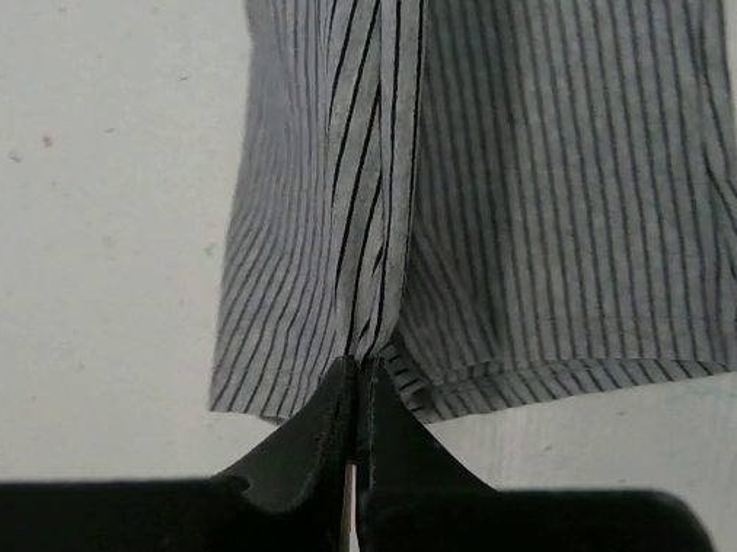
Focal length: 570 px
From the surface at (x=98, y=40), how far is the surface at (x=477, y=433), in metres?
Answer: About 0.273 metres apart.
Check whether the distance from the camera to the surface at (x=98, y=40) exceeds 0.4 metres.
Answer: no
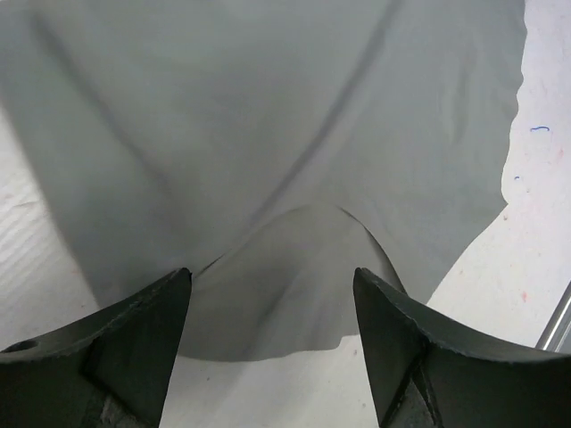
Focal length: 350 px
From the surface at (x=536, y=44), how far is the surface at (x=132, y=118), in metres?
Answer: About 0.277 metres apart.
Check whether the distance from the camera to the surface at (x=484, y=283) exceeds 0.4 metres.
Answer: no
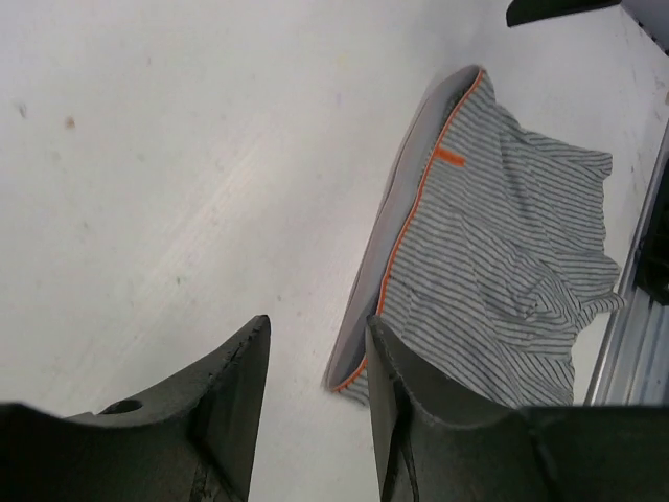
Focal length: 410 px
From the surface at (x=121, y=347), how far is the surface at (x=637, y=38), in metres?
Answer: About 0.677 metres apart.
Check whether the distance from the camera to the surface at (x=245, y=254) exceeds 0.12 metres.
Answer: yes
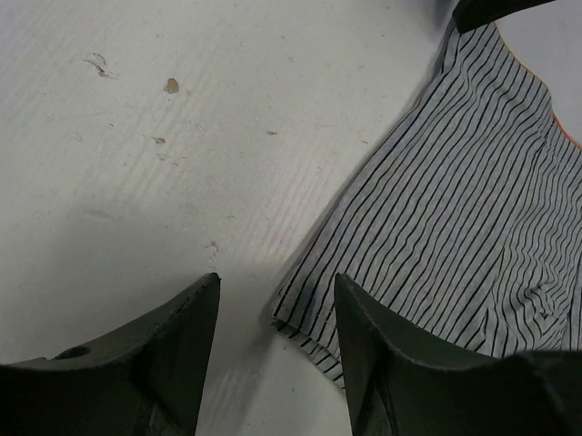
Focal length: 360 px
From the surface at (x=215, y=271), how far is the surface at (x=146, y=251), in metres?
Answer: About 0.029 metres apart.
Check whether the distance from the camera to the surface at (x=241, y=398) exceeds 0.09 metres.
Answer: yes
